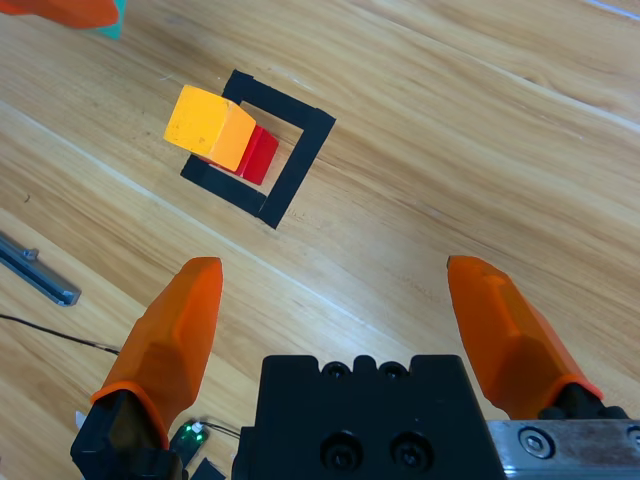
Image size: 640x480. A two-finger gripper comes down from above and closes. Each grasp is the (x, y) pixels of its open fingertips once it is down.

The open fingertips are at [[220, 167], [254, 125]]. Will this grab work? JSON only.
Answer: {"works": false, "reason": "finger_hits_object"}

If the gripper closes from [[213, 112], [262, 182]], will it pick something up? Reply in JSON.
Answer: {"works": false, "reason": "finger_hits_object"}

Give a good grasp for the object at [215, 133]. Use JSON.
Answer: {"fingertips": [[194, 185], [242, 83]]}

